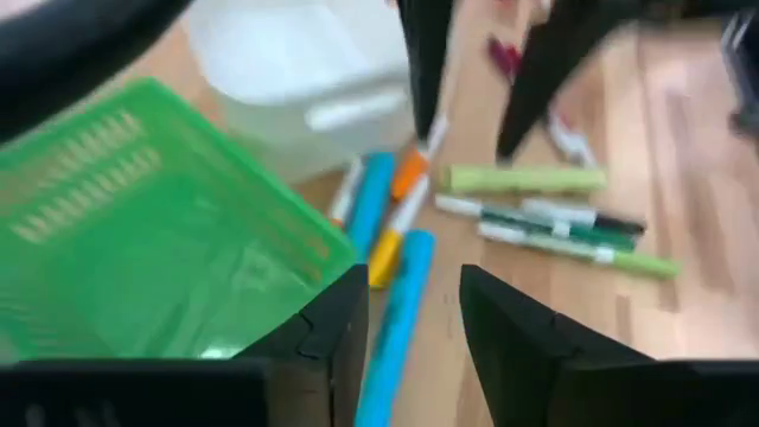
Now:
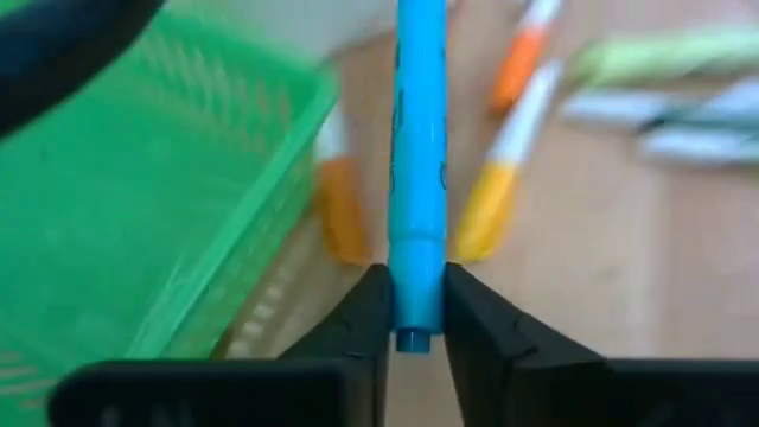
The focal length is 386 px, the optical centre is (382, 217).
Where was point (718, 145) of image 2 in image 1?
[514, 232]
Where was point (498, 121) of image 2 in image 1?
[394, 206]
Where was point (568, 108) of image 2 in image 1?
[436, 203]
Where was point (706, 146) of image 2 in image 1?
[508, 232]
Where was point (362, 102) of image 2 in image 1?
[313, 187]
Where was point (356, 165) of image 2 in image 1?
hidden
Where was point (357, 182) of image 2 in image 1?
hidden
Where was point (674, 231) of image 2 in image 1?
hidden
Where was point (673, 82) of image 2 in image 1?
[497, 194]
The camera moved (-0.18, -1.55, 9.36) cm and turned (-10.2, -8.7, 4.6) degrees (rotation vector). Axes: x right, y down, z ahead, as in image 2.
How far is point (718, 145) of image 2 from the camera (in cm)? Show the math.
In image 1: (514, 232)
Lens distortion: small
Corrected for the turn = (514, 232) rotated by (10.2, 8.7, -4.6) degrees = (584, 147)
Parallax in x = 584 − 718 = -134 px
Pixels from centre = 584 − 382 = 202 px
Depth = (focal length × move right − pixels from centre × move ahead) ÷ parallax = (386 × (-0.18) − 202 × 9.36) ÷ (-134) = (-69.48 − 1890.72) ÷ (-134) = -1960.2 ÷ (-134) = 14.6 cm
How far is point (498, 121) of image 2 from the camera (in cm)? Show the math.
In image 1: (394, 206)
Lens distortion: small
Corrected for the turn = (394, 206) rotated by (10.2, 8.7, -4.6) degrees = (451, 132)
Parallax in x = 451 − 498 = -47 px
Pixels from centre = 451 − 382 = 69 px
Depth = (focal length × move right − pixels from centre × move ahead) ÷ parallax = (386 × (-0.18) − 69 × 9.36) ÷ (-47) = (-69.48 − 645.84) ÷ (-47) = -715.32 ÷ (-47) = 15.2 cm
